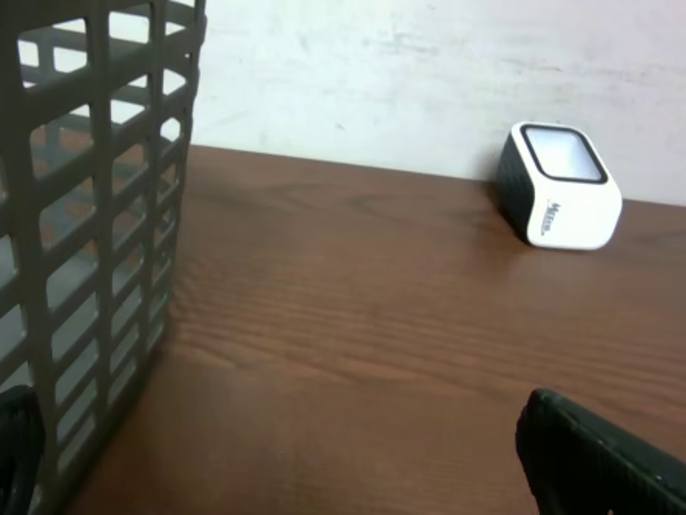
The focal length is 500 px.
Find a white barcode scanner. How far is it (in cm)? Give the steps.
Pixel: (557, 185)
Edges: (496, 180), (620, 193)
Size in pixels = sqrt((620 - 496)**2 + (193 - 180)**2) = 125 px
Real size ~ 11.8 cm
Distance from the camera = focal length * real size / size in pixels = 500 * 11.8 / 125 = 47.2 cm
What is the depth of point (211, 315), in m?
0.36
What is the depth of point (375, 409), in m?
0.31
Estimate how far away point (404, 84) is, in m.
0.56
